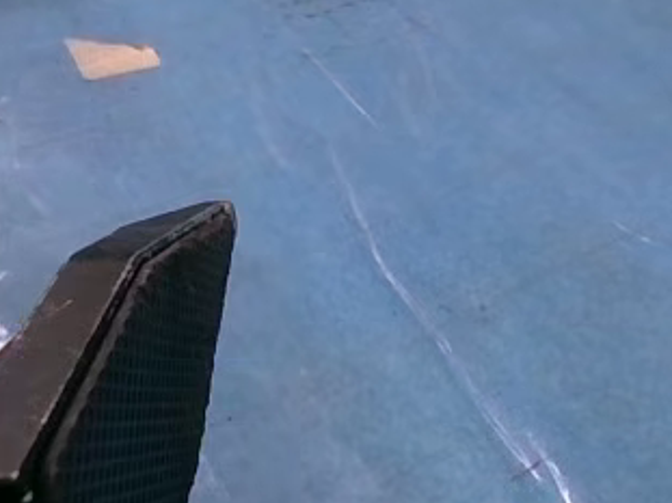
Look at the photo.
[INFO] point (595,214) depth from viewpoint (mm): 241
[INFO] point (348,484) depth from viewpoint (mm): 184
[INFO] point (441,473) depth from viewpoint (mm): 185
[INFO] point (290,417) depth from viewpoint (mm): 196
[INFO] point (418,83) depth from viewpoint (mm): 290
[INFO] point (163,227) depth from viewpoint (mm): 93
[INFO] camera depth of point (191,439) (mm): 91
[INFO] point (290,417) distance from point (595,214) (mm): 106
